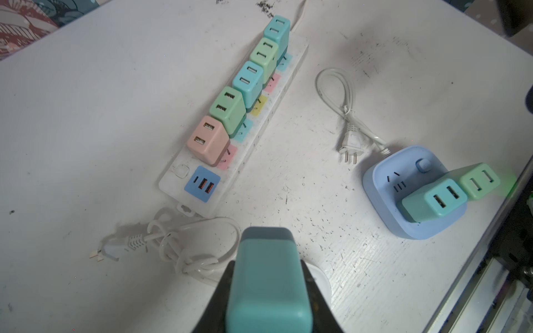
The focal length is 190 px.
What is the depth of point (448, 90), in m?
0.314
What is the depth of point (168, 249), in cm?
22.4
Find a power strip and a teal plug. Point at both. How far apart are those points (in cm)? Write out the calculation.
Power strip: at (176, 177), depth ~ 23.5 cm
Teal plug: at (269, 305), depth ~ 6.0 cm
Offset in the image plane ~ 11.5 cm
Depth offset = 23.5 - 6.0 = 17.5 cm
Straight-line distance = sqrt(offset in the image plane**2 + depth offset**2) = sqrt(11.5**2 + 17.5**2) = 20.9 cm
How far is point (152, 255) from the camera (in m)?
0.236
